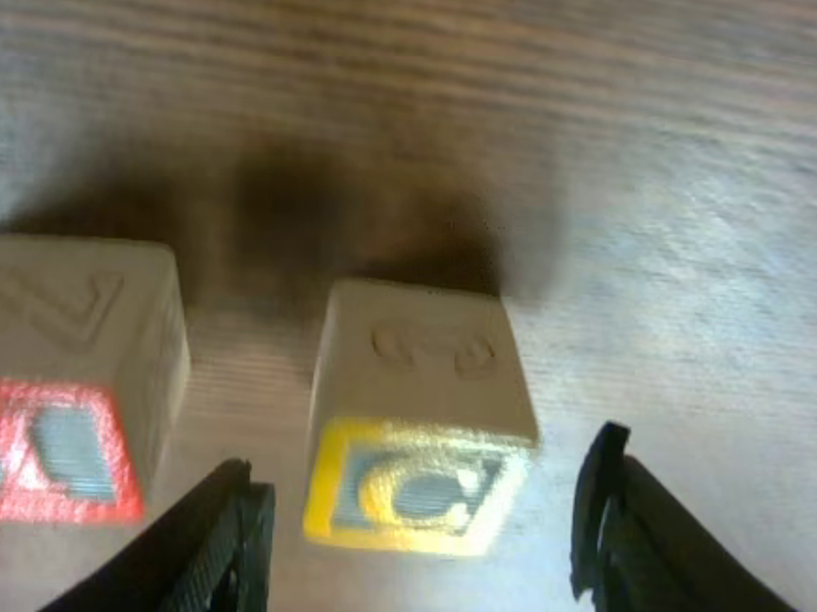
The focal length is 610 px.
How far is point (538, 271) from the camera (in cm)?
10.3
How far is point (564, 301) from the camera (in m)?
0.107
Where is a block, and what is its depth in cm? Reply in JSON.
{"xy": [25, 376], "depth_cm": 7.2}
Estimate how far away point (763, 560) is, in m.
0.163
